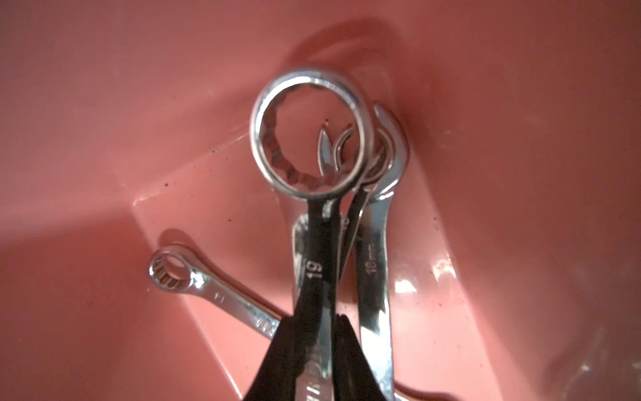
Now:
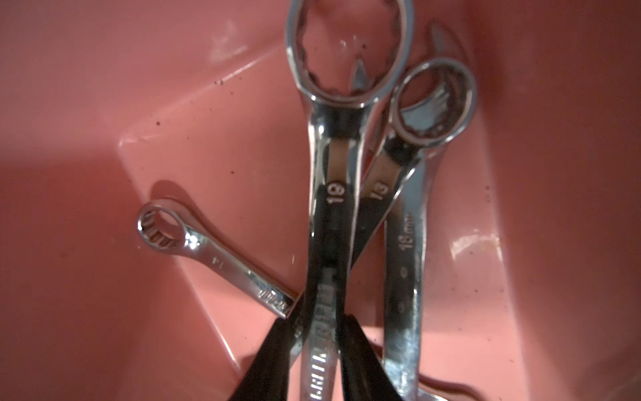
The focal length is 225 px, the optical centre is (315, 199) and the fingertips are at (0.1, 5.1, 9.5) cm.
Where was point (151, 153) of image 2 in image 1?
[160, 208]
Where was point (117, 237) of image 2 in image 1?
[130, 282]
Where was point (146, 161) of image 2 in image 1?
[156, 215]
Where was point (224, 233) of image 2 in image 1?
[224, 271]
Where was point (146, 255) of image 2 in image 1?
[155, 296]
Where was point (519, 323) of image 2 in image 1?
[481, 331]
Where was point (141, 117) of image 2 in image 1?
[152, 181]
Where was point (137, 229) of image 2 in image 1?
[149, 274]
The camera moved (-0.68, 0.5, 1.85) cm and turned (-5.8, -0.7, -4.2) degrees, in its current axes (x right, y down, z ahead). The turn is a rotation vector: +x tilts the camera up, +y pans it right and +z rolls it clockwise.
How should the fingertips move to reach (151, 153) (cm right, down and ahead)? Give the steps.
In image 1: (160, 208)
Lens distortion: small, but non-square pixels can throw off triangulation
Depth ≈ 8.9 cm
Right of the camera ≈ -6.6 cm
Down from the camera ≈ -1.7 cm
Offset = (right, down, depth) − fingertips = (-6.6, -1.7, 8.9) − (0.1, 5.1, 9.5) = (-6.7, -6.8, -0.6) cm
Would closing now pinch that exact spot? no
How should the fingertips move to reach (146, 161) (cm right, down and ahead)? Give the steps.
In image 1: (156, 215)
Lens distortion: small, but non-square pixels can throw off triangulation
Depth ≈ 9.1 cm
Right of the camera = (x − centre x) × depth ÷ focal length = (146 − 315) × 9.1 ÷ 225 = -6.8 cm
Down from the camera = (y − centre y) × depth ÷ focal length = (161 − 199) × 9.1 ÷ 225 = -1.5 cm
Offset = (right, down, depth) − fingertips = (-6.8, -1.5, 9.1) − (0.1, 5.1, 9.5) = (-6.9, -6.6, -0.4) cm
Would closing now pinch that exact spot? no
